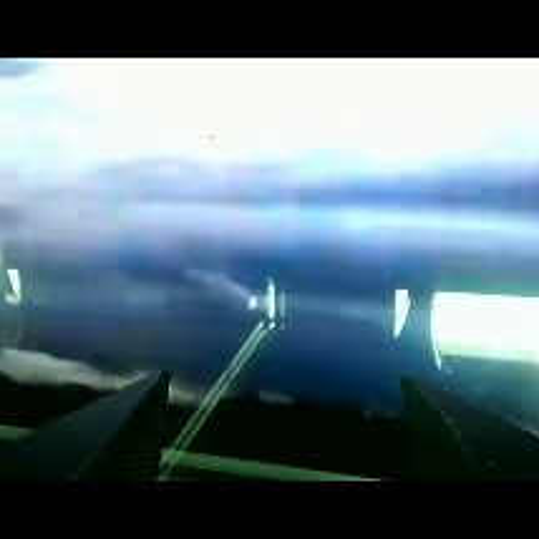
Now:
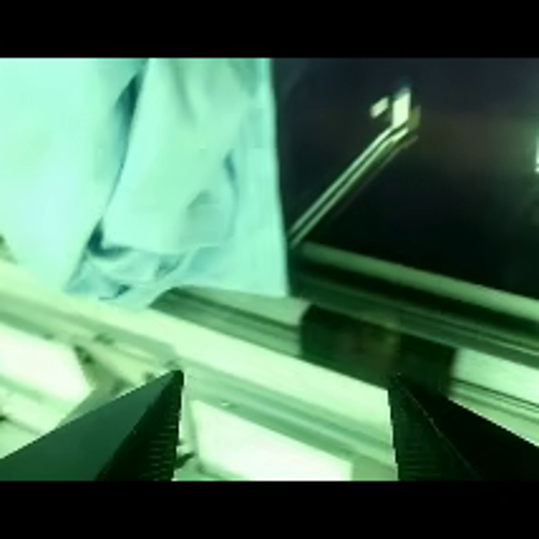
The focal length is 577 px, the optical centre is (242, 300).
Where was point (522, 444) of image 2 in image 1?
on the gripper
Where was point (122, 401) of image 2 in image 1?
on the gripper
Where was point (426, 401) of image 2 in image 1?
on the gripper
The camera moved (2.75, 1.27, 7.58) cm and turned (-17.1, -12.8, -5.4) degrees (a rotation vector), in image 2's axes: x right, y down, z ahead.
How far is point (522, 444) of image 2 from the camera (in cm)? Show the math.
In image 1: it moves with the camera, so can't triangulate
Depth by eye ≈ 11.6 cm
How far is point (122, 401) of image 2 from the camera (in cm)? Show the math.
In image 1: it moves with the camera, so can't triangulate
Depth by eye ≈ 13.9 cm
